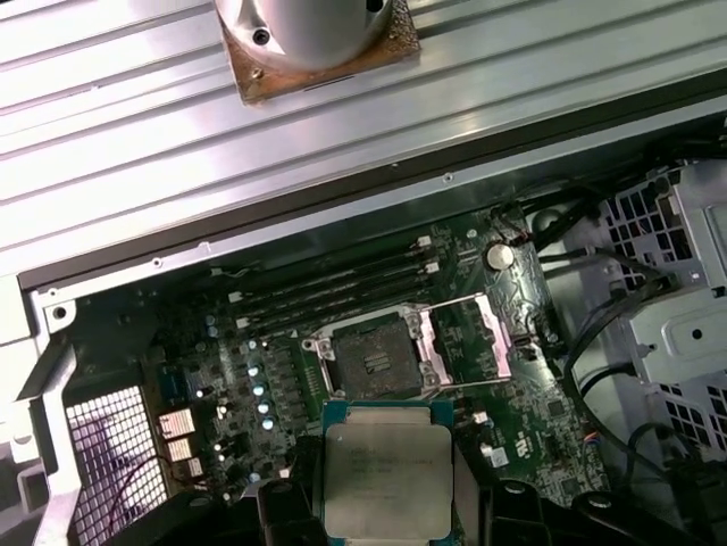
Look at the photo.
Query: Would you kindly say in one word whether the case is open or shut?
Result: Open
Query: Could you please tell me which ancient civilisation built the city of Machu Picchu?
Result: The Inca
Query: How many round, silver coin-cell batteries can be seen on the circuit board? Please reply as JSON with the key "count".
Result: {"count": 1}
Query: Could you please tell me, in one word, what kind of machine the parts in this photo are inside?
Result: Computer
Query: I'm checking: the green motherboard near <228, 388> further than 20 centimetres from the camera? True or false?
Result: True.
